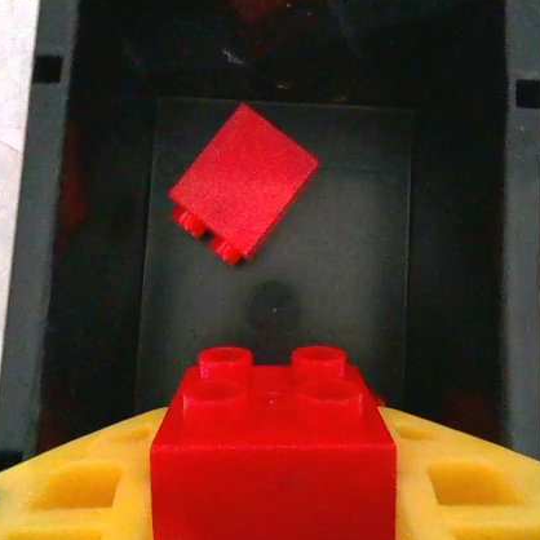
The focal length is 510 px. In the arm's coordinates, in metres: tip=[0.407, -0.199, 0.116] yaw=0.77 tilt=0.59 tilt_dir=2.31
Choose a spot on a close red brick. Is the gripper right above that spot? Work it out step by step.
Close red brick: pixel (275, 477)
Spot straight below the gripper: (273, 437)
Error right in the image ≈ -0.001 m
Error up in the image ≈ 0.003 m
Image right, in the arm's axes = (cos(yaw), sin(yaw)) = (cos(0.77), sin(0.77)) = (0.718, 0.696)
Image up, in the arm's axes = (-sin(yaw), cos(yaw)) = (-0.696, 0.718)
Move = error right * image right + error up * image up = -0.001 * (0.718, 0.696) + 0.003 * (-0.696, 0.718) = (-0.003, 0.001) m
New position = tip + move = (0.407, -0.199) + (-0.003, 0.001) = (0.404, -0.198) m
Length of the move = sqrt((-0.003)^2 + 0.001^2) = 0.003 m
Lined up (within 0.02 m)? 0.003 < 0.02, so yes
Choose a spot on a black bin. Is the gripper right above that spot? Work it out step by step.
Black bin: pixel (27, 257)
Spot straight below the gripper: (273, 437)
Error right in the image ≈ -0.055 m
Error up in the image ≈ 0.035 m
Image right, in the arm's axes = (cos(yaw), sin(yaw)) = (cos(0.77), sin(0.77)) = (0.718, 0.696)
Image up, in the arm's axes = (-sin(yaw), cos(yaw)) = (-0.696, 0.718)
Move = error right * image right + error up * image up = -0.055 * (0.718, 0.696) + 0.035 * (-0.696, 0.718) = (-0.064, -0.013) m
New position = tip + move = (0.407, -0.199) + (-0.064, -0.013) = (0.343, -0.212) m
Length of the move = sqrt((-0.064)^2 + (-0.013)^2) = 0.065 m
Lined up (within 0.02 m)? 0.065 >= 0.02, so no
